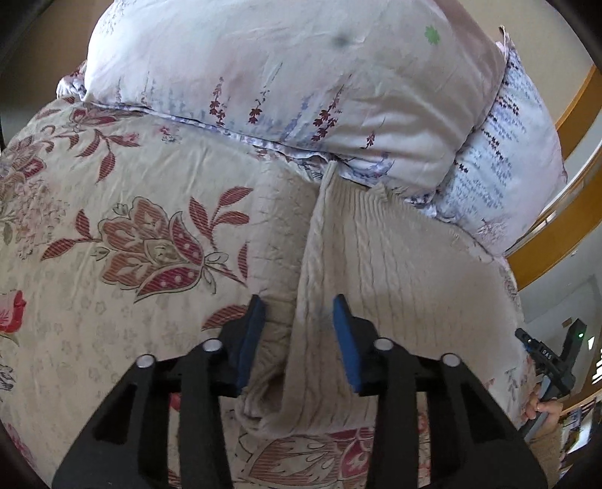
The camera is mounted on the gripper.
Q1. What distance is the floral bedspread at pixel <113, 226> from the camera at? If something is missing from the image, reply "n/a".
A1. 0.119 metres.

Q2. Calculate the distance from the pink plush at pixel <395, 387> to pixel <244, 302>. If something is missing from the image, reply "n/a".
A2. n/a

